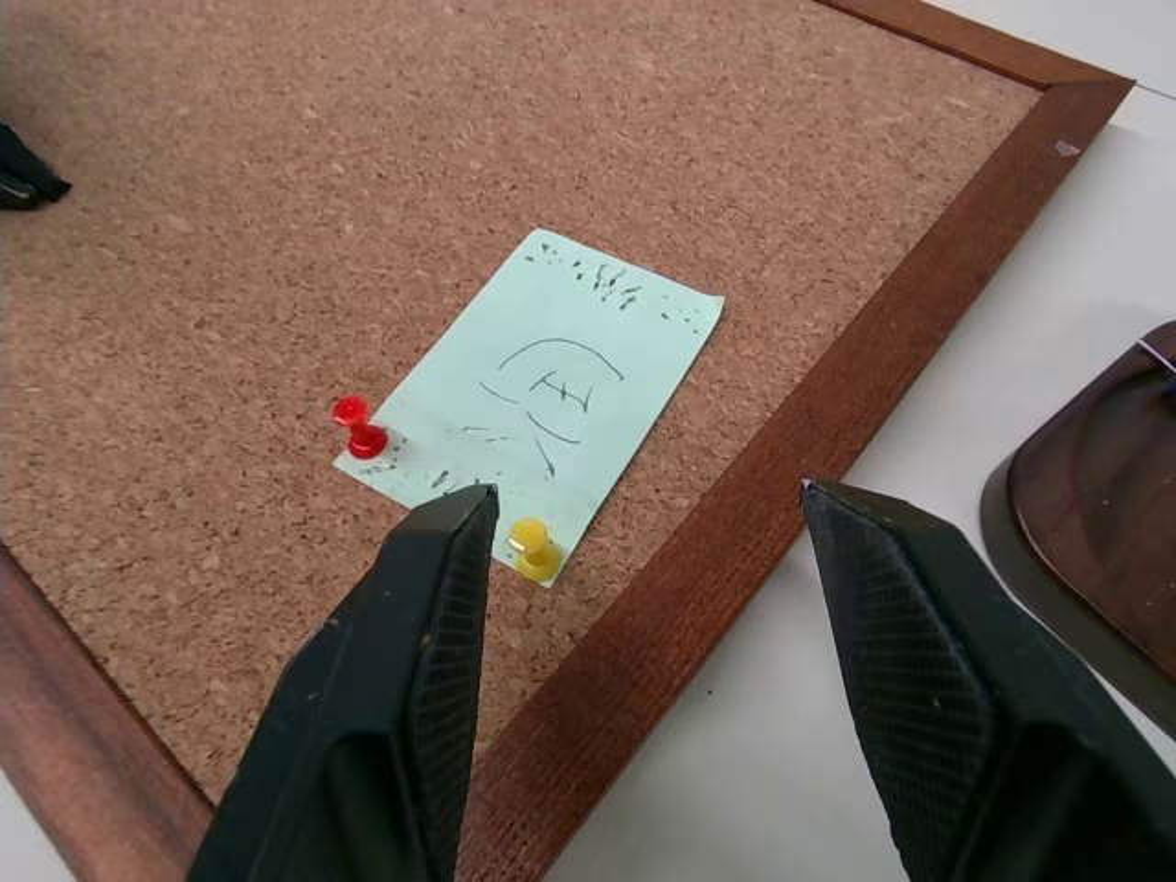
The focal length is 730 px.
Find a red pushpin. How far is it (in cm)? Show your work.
Location: (361, 427)
Opposite edges: (339, 399), (376, 456)
Apparent size = sqrt((376 - 339)^2 + (456 - 399)^2) = 68 px
Actual size: about 1.4 cm
Distance = focal length * actual size / apparent size = 730 * 1.4 / 68 = 15.0 cm
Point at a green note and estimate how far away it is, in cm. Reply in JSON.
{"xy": [550, 386], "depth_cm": 15.1}
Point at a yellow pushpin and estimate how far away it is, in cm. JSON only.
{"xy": [531, 546], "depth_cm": 12.0}
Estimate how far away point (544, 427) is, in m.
0.146
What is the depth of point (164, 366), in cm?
15.4
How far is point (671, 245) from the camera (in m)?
0.172
